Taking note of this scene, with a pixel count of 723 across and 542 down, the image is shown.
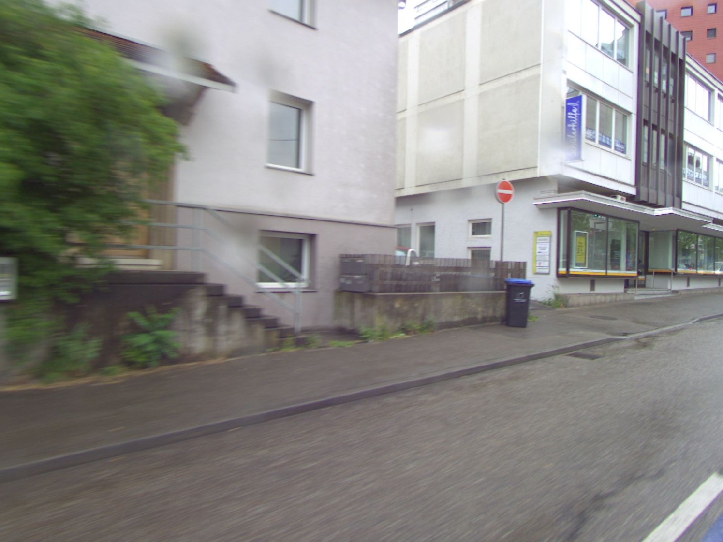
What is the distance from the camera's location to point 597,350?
28.4 ft

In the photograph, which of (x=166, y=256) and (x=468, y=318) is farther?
(x=468, y=318)

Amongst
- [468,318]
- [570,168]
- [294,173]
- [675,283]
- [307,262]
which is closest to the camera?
[294,173]

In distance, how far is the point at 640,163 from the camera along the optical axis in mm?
18910

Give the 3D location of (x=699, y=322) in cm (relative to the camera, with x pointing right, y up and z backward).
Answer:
(901, -133, -1278)

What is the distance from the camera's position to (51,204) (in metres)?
5.33

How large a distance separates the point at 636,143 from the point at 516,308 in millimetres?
12329

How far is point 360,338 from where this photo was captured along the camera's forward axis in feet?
29.2

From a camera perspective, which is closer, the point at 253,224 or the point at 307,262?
the point at 253,224

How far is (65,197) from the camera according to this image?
5.32 m

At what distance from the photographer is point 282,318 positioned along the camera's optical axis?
9197 mm

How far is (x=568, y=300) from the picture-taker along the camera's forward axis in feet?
50.9

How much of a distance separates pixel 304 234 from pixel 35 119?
5.43m

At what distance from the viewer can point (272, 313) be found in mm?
9052

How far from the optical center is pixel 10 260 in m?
5.32

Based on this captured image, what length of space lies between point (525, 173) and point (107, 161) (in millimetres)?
13955

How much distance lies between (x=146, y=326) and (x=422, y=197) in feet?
52.7

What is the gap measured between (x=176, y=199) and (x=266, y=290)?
7.10 feet

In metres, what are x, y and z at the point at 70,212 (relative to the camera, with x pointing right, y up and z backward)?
(-3.04, 0.58, -5.01)

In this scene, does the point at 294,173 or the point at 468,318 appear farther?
the point at 468,318

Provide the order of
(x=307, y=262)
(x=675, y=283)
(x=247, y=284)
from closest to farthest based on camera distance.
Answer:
(x=247, y=284) → (x=307, y=262) → (x=675, y=283)

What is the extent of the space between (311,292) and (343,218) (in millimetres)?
1705

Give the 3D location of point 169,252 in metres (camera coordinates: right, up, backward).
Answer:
(-3.17, 0.30, -7.93)
